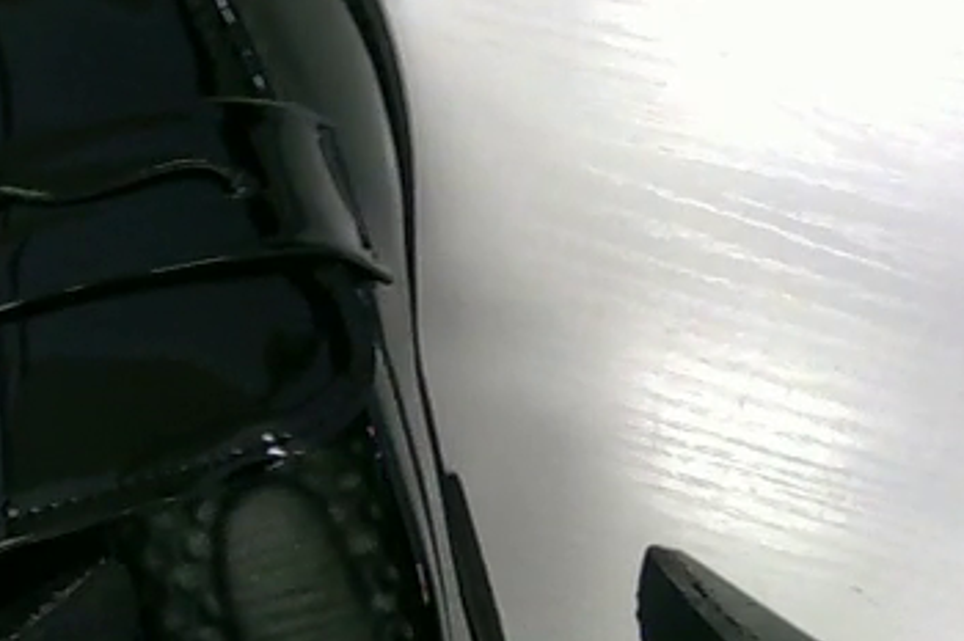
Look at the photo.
Operator: L/R offset to the glossy black loafer seen at x=89, y=45 from the tips?
Robot: left: 4.6 cm
Operator: How far past the fingertips, in the pointing direction, is the glossy black loafer seen at x=89, y=45?
Robot: 7.4 cm
